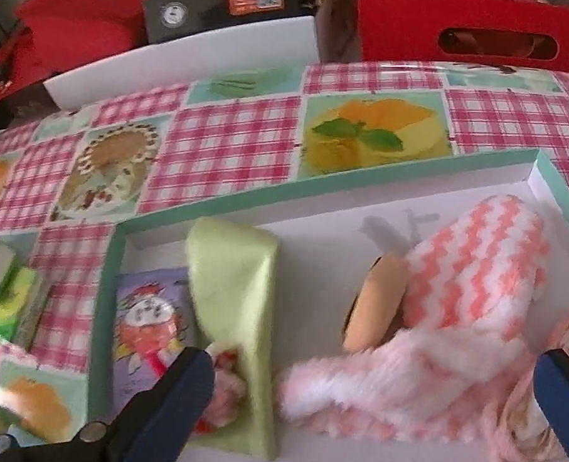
Determine whether the tray at (337, 185) is located at a distance greater than 16 in from the camera.
(A) No
(B) Yes
-> A
Determine whether the spot at (61, 305) is located at a distance greater than 5 in from the camera.
(A) No
(B) Yes
-> B
Determine whether the spot at (425, 168) is located at a distance greater than 4 in from the camera.
(A) Yes
(B) No
-> A
Determine whether the spot at (71, 249) is located at a distance greater than 5.5 in from the camera.
(A) No
(B) Yes
-> B
Determine whether the spot at (350, 383) is located at a distance greater than 2 in from the camera.
(A) No
(B) Yes
-> B
Determine whether the spot at (73, 413) is located at a distance greater than 5.4 in from the camera.
(A) Yes
(B) No
-> A
